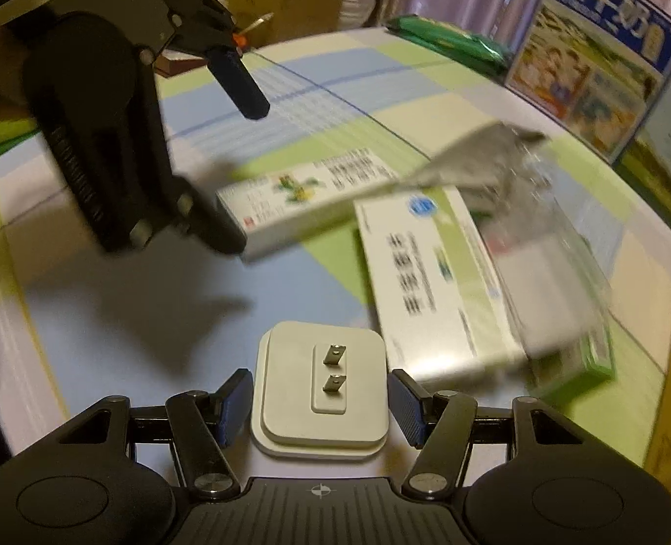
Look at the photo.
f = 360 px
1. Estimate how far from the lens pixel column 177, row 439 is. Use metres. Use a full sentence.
The range from the camera to pixel column 177, row 439 is 0.068 metres.
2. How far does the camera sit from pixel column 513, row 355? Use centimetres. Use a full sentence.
The depth of pixel column 513, row 355 is 16.2 centimetres.
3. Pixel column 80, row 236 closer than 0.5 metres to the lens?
yes
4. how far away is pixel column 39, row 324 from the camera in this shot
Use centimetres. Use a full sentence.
From where the picture was taken, pixel column 39, row 324 is about 16.1 centimetres away.
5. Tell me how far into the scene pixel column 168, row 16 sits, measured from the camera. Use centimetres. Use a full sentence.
From where the picture was taken, pixel column 168, row 16 is about 12.2 centimetres away.
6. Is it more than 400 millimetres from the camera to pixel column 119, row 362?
no
